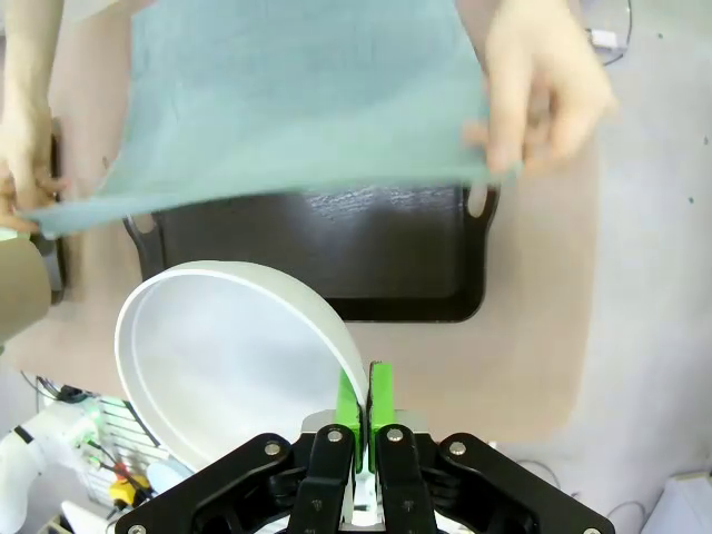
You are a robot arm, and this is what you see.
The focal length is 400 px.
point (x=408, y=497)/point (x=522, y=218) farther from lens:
Point (x=522, y=218).
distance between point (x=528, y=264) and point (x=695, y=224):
50 inches.
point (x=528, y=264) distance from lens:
15 inches.
